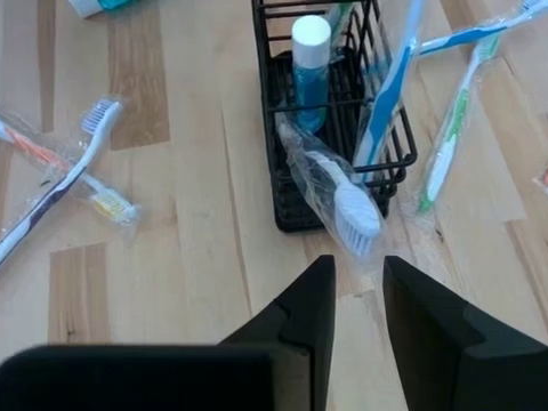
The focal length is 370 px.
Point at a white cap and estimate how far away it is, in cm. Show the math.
Location: (309, 30)
Edge pixels: (292, 41), (329, 41)
Apparent size = 329 − 292 = 37 px
Physical size ≈ 2.1 cm
Depth = focal length × physical size / apparent size = 370 × 2.1 / 37 = 21.0 cm
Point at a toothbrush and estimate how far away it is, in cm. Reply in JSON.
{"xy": [485, 50], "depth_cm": 32.8}
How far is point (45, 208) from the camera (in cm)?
26.1
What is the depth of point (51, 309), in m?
0.25
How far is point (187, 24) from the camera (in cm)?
33.3
